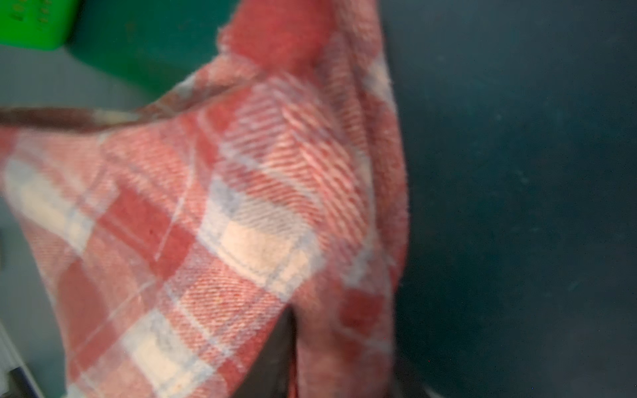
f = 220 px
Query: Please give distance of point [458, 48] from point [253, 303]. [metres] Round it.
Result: 0.12 m.
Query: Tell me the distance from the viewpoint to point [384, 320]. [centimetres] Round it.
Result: 7 cm.
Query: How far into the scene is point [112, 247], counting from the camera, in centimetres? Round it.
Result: 12 cm.
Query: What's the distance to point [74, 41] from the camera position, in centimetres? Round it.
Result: 21 cm.
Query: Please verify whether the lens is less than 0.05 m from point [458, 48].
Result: No.
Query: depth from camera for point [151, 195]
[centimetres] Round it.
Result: 10 cm.
